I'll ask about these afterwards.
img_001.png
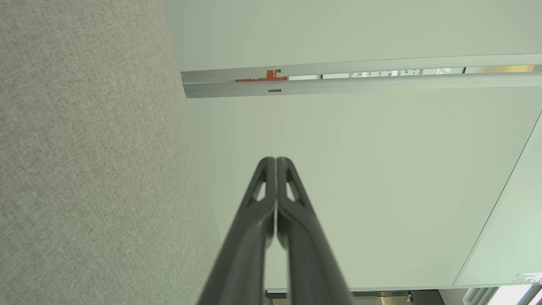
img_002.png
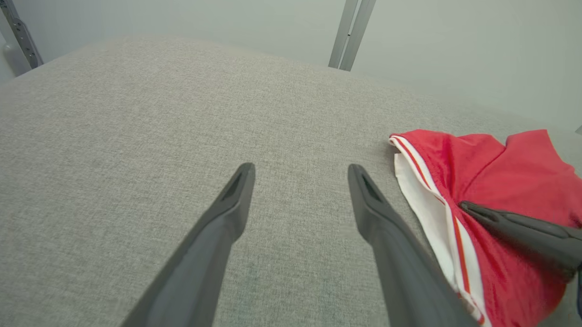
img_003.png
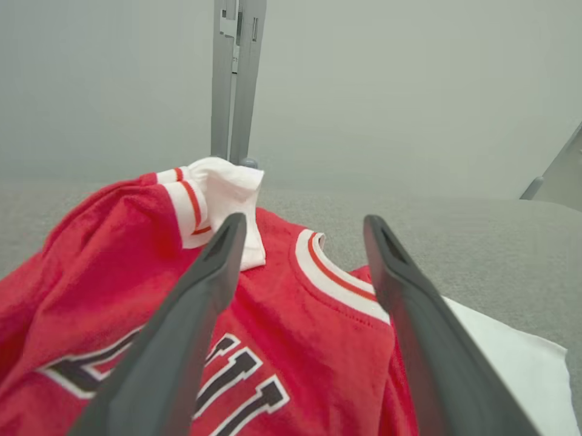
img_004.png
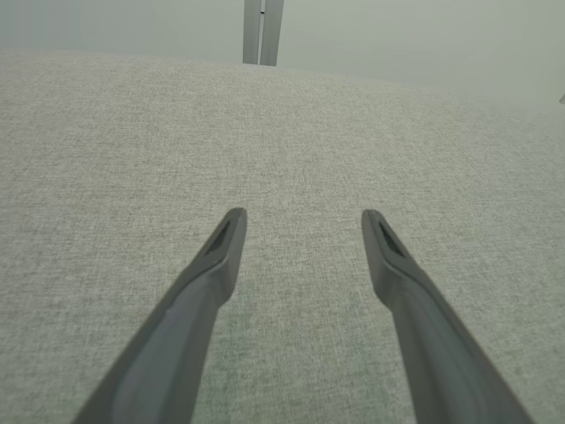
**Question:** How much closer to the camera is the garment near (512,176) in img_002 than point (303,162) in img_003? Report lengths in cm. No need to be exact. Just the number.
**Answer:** 47

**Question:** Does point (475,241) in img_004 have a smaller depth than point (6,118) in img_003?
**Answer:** yes

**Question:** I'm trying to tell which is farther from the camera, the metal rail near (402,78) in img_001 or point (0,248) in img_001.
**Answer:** metal rail near (402,78) in img_001

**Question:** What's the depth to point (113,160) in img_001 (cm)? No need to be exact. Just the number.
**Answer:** 23

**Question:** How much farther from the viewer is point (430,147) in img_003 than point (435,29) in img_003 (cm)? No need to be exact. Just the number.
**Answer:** 18

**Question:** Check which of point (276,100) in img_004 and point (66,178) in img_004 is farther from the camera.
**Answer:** point (276,100) in img_004

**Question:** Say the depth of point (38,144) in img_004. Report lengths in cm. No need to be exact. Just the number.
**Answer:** 18

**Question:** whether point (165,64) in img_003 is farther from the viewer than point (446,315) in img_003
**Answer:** yes

